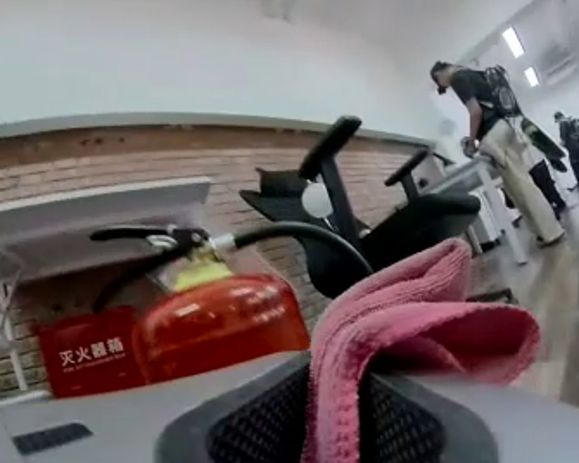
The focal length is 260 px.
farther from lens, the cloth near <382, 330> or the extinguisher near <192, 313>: the extinguisher
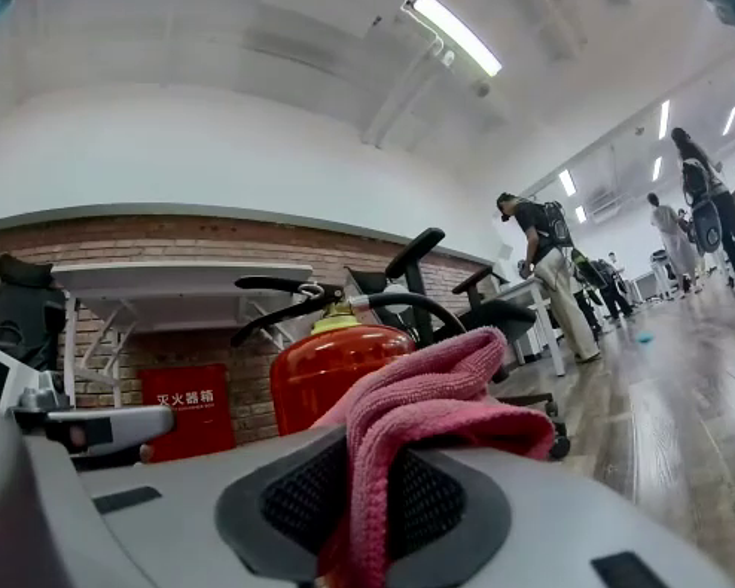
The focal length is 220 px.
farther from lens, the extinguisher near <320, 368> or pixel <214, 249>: pixel <214, 249>
